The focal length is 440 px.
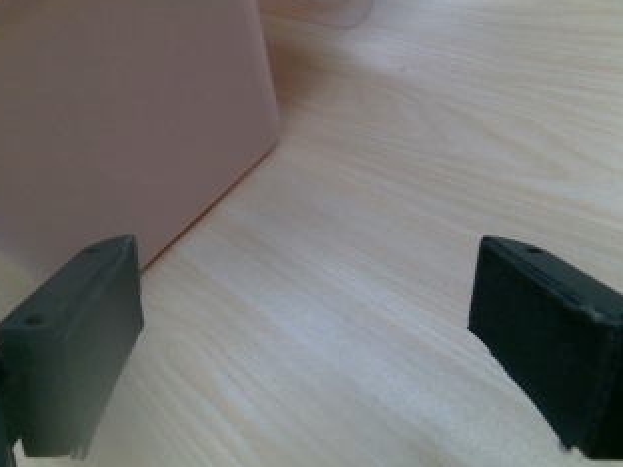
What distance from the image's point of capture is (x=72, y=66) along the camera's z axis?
134 millimetres

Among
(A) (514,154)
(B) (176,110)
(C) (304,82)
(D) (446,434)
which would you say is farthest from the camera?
(C) (304,82)

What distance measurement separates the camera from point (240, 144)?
214 mm

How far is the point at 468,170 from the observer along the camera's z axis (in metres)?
0.209

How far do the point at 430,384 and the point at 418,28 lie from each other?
221 millimetres

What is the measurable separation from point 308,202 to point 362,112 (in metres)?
0.067

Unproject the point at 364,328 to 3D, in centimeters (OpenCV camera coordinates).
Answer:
(2.0, 3.7, 17.2)

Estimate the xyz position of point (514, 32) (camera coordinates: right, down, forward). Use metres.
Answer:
(0.116, -0.116, 0.262)

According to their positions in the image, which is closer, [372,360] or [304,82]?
[372,360]

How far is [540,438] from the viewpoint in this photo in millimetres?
144

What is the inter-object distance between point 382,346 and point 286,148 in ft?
0.394

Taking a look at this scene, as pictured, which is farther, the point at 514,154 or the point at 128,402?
the point at 514,154

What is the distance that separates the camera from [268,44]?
0.299m

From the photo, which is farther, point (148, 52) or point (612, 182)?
point (612, 182)

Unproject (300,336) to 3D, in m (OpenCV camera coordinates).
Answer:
(-0.005, 0.041, 0.174)

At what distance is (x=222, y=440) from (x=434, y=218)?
0.126 meters

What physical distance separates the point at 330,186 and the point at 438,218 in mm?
53

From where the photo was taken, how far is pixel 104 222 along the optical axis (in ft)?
0.565

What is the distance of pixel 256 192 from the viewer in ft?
0.728

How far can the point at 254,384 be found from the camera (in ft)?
0.544

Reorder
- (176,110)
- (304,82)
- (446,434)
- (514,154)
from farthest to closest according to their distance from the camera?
1. (304,82)
2. (514,154)
3. (176,110)
4. (446,434)

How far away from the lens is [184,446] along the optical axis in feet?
0.511

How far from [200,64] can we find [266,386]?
0.131 metres
